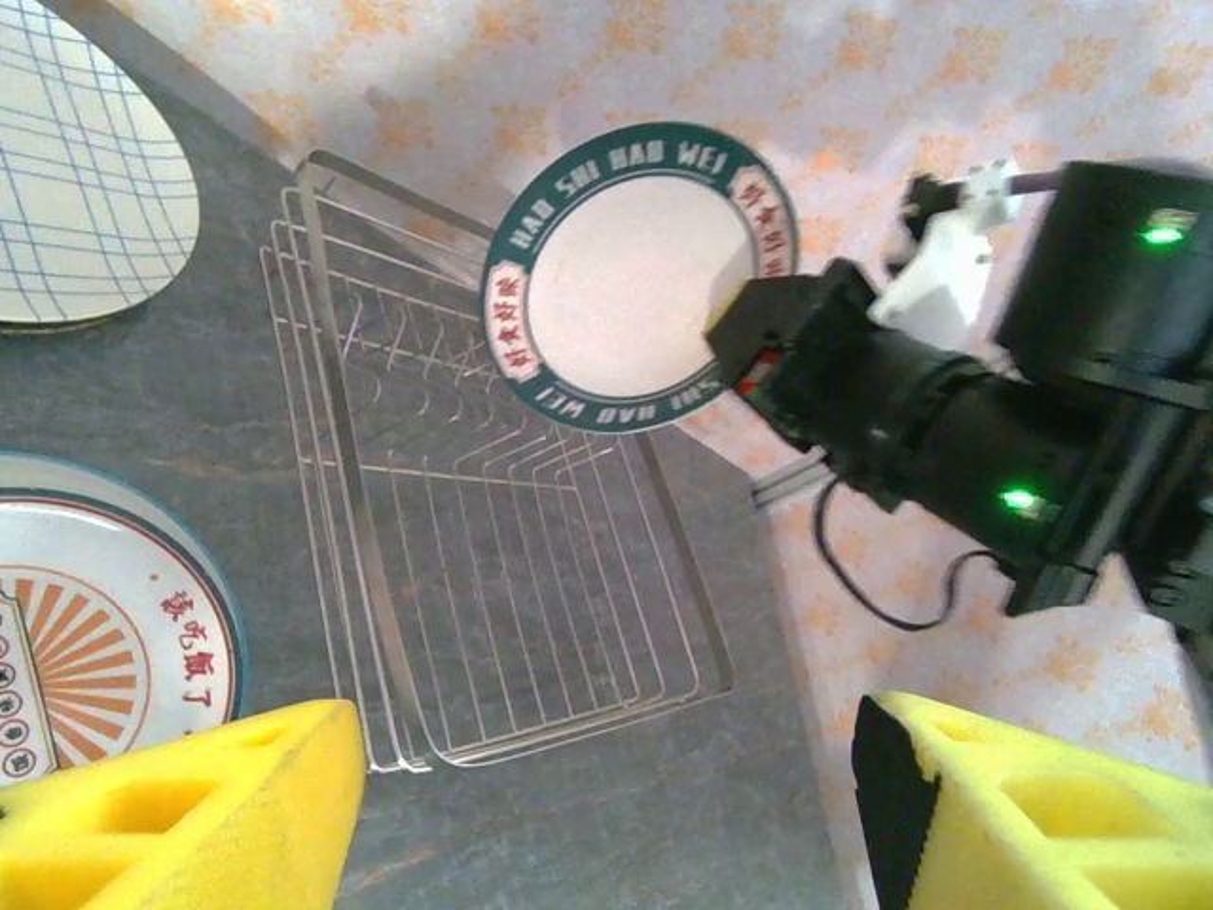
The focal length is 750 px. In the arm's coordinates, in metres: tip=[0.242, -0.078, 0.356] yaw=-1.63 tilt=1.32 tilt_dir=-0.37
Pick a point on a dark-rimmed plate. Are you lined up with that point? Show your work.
Dark-rimmed plate: at (641, 277)
Spot straight below the gripper: left of the image
Error right in the image ≈ 0.131 m
Error up in the image ≈ 0.315 m
Image right, in the arm's axes = (cos(yaw), sin(yaw)) = (cos(-1.63), sin(-1.63)) = (-0.059, -0.998)
Image up, in the arm's axes = (-sin(yaw), cos(yaw)) = (0.998, -0.059)
Move = error right × image right + error up × image up = 0.131 × (-0.059, -0.998) + 0.315 × (0.998, -0.059) = (0.307, -0.149) m
New position = tip + move = (0.242, -0.078) + (0.307, -0.149) = (0.549, -0.227) m
Distance to move = √(0.307² + (-0.149)²) = 0.341 m
Lined up (within 0.02 m)? 0.341 ≥ 0.02, so no
